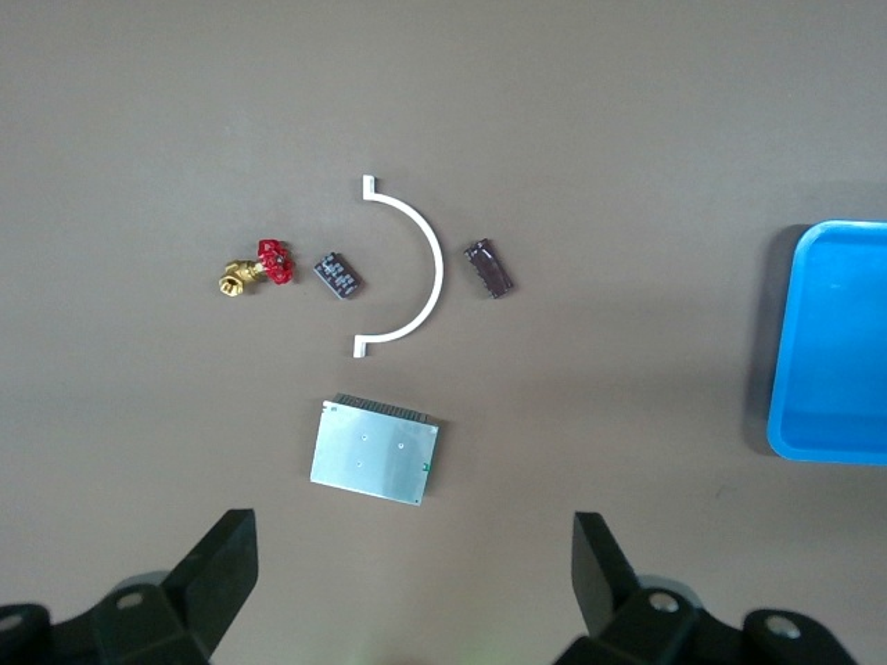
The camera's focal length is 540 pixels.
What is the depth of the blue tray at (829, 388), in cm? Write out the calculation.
Real size: about 26.4 cm
Edge pixels: (827, 222), (827, 460)
Size in the image = 460 - 222 = 238 px
Distance = focal length * real size / size in the image = 540 * 26.4 / 238 = 59.9 cm
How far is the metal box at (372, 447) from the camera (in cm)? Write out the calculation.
Real size: about 12.9 cm
Edge pixels: (317, 435), (430, 461)
Size in the image = sqrt((430 - 317)^2 + (461 - 435)^2) = 116 px
Distance = focal length * real size / size in the image = 540 * 12.9 / 116 = 60.1 cm
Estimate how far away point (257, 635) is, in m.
0.69
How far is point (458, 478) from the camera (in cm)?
64.5
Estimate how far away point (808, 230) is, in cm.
55.6
